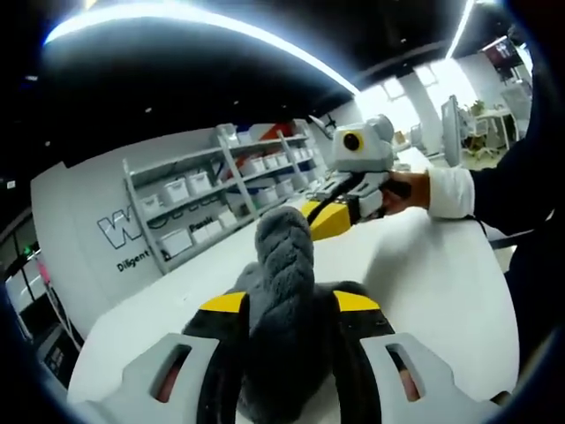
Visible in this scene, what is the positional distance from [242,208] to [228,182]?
2.615 ft

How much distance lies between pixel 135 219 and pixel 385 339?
2.852 meters

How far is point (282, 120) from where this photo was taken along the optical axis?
184.07 inches

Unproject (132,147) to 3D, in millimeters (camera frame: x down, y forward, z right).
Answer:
(-990, 2077, -2392)

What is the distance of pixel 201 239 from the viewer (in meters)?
2.333

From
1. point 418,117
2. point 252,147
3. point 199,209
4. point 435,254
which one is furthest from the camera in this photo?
point 418,117

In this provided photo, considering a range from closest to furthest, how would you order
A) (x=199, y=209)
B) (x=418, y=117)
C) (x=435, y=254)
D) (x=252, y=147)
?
1. (x=435, y=254)
2. (x=199, y=209)
3. (x=252, y=147)
4. (x=418, y=117)

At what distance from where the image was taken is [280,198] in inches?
135.15

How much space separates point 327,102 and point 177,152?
4.259 meters

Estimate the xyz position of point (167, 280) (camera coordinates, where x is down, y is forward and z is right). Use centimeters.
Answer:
(32.9, 71.8, -56.3)

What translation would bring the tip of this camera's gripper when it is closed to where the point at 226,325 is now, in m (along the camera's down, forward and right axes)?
(0.003, -0.051, -0.025)

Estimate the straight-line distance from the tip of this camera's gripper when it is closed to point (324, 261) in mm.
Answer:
220

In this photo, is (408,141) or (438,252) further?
(408,141)

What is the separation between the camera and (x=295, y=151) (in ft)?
12.958

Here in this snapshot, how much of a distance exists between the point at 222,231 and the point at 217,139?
1472 mm

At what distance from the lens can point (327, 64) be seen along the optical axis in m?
2.837

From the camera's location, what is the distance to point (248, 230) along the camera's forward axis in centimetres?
107.1

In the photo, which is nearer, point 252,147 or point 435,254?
point 435,254

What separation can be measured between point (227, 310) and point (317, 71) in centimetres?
414.8

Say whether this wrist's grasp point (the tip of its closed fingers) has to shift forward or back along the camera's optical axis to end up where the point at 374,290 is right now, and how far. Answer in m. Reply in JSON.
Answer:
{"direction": "forward", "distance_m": 0.067}

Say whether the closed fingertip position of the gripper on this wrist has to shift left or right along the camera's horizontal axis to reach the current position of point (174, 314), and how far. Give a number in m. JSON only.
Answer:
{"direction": "left", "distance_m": 0.264}

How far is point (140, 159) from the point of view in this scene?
2171 mm

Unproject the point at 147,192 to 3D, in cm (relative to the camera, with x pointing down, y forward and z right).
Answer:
(-27.3, 213.8, -196.6)

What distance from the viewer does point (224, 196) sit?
3.076 meters

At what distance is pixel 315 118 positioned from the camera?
1976 millimetres

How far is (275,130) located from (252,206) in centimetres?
270.7

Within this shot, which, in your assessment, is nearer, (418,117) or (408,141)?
(408,141)
